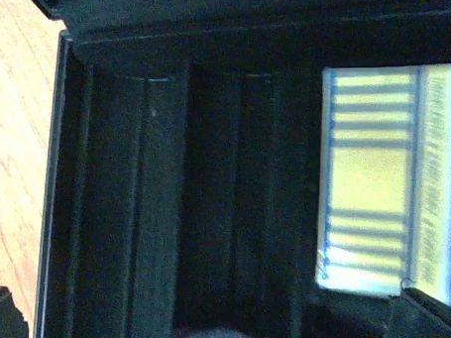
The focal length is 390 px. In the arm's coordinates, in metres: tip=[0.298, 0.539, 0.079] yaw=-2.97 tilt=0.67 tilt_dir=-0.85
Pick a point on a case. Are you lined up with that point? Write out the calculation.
Case: at (197, 44)
Going straight down, the gripper lands at: (253, 279)
Gap right in the picture: about -0.013 m
Gap up in the picture: about 0.080 m
Picture right, in the arm's axes = (cos(yaw), sin(yaw)) = (cos(-2.97), sin(-2.97)) = (-0.985, -0.171)
Picture up, in the arm's axes = (-sin(yaw), cos(yaw)) = (0.171, -0.985)
Move = gap right * picture right + gap up * picture up = -0.013 * (-0.985, -0.171) + 0.080 * (0.171, -0.985) = (0.026, -0.077) m
New position = tip + move = (0.298, 0.539) + (0.026, -0.077) = (0.324, 0.462) m
Length of the move = sqrt(0.026^2 + (-0.077)^2) = 0.081 m
Lined up (within 0.02 m)? 0.081 >= 0.02, so no
